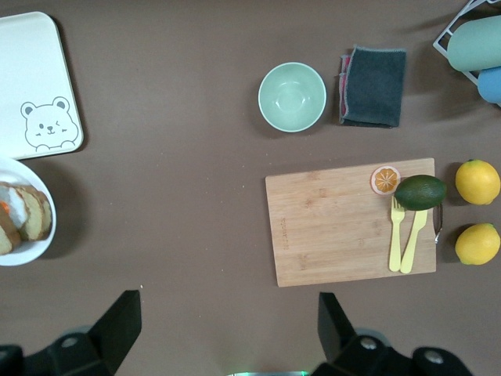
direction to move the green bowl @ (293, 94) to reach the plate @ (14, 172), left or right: left
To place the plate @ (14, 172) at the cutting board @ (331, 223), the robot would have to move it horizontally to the right in the image.
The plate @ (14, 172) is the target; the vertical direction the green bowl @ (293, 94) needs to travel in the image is down.
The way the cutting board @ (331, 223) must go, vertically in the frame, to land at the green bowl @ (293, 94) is up.
